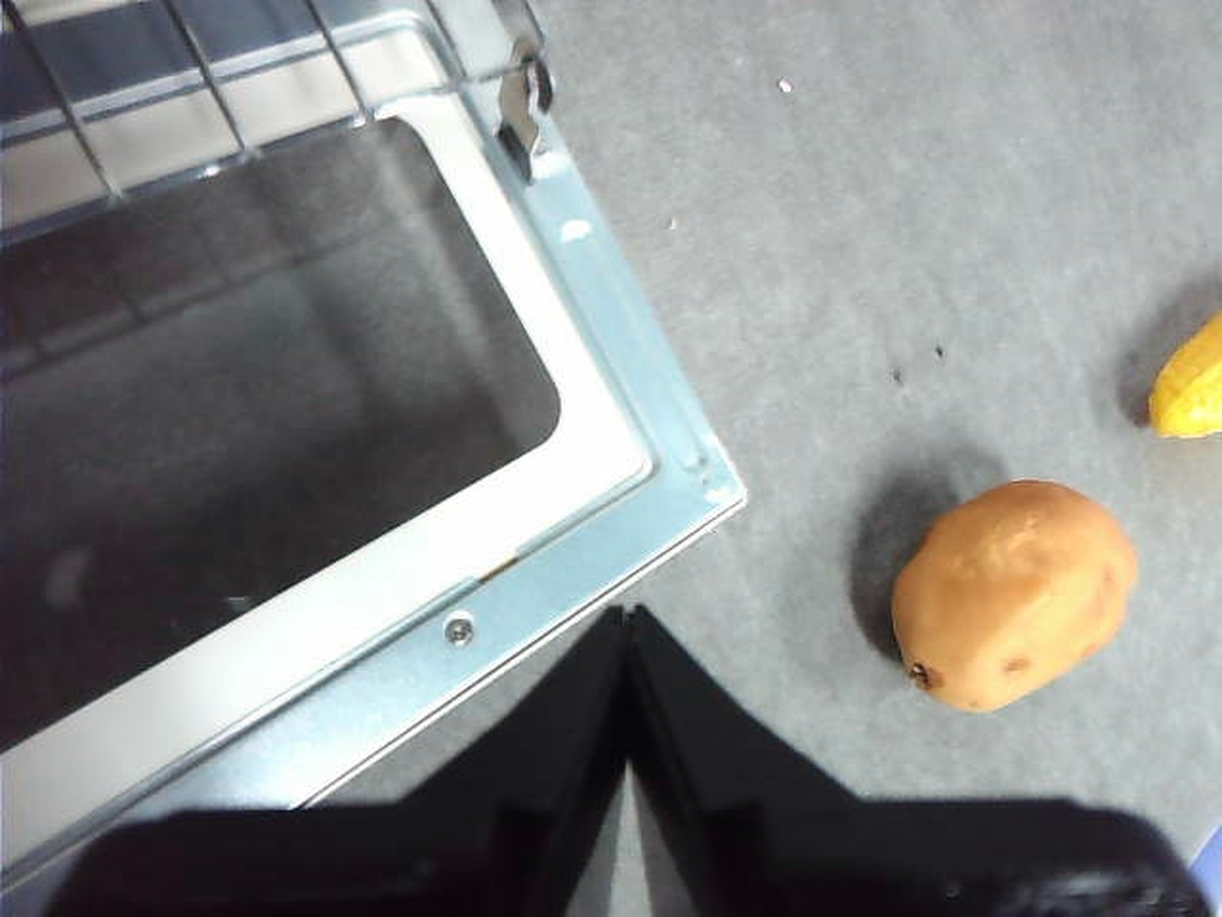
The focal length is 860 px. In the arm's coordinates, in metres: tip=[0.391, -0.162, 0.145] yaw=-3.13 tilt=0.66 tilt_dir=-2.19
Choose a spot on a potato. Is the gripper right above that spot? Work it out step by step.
Potato: at (1016, 583)
Spot straight below the gripper: (479, 642)
Error right in the image ~ 0.169 m
Error up in the image ~ 0.013 m
Image right, in the arm's axes = (cos(yaw), sin(yaw)) = (cos(-3.13), sin(-3.13)) = (-1.000, -0.012)
Image up, in the arm's axes = (-sin(yaw), cos(yaw)) = (0.012, -1.000)
Move = error right * image right + error up * image up = 0.169 * (-1.000, -0.012) + 0.013 * (0.012, -1.000) = (-0.169, -0.015) m
Goal = tip + move = (0.391, -0.162) + (-0.169, -0.015) = (0.222, -0.177) m
Length of the move = sqrt((-0.169)**2 + (-0.015)**2) = 0.170 m
Lined up (within 0.02 m)? 0.170 >= 0.02, so no
